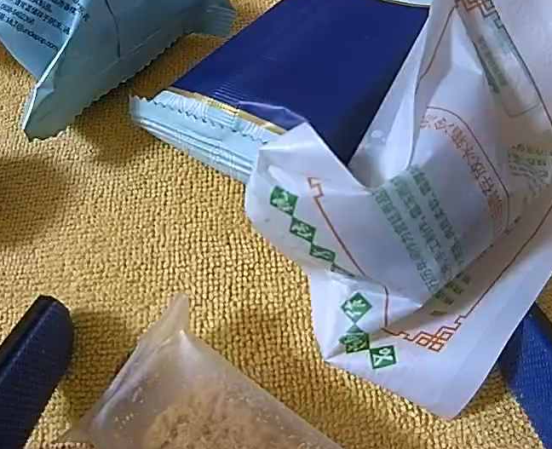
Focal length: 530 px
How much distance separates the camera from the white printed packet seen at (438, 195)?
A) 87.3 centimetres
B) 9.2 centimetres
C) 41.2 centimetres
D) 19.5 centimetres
B) 9.2 centimetres
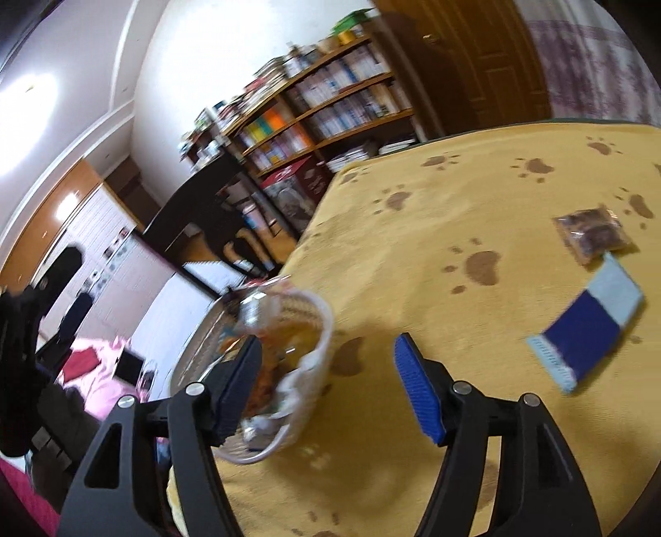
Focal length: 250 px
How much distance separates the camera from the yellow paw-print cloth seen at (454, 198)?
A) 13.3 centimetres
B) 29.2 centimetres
B) 29.2 centimetres
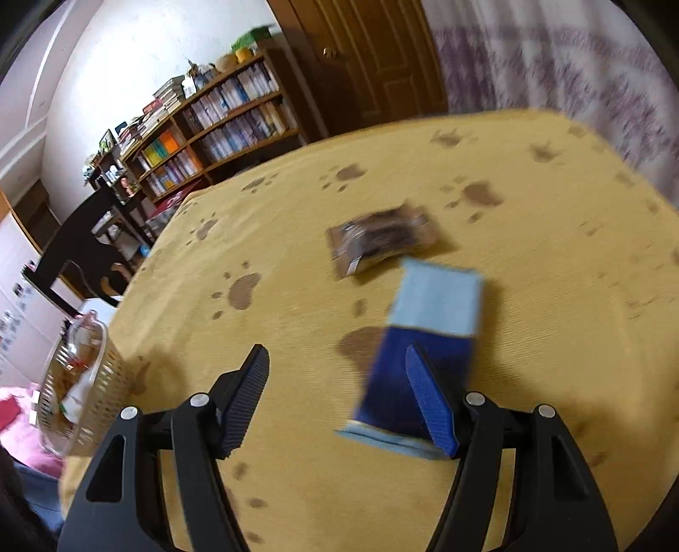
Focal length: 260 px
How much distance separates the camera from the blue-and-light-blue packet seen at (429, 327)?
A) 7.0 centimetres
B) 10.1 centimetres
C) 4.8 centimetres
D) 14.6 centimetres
D) 14.6 centimetres
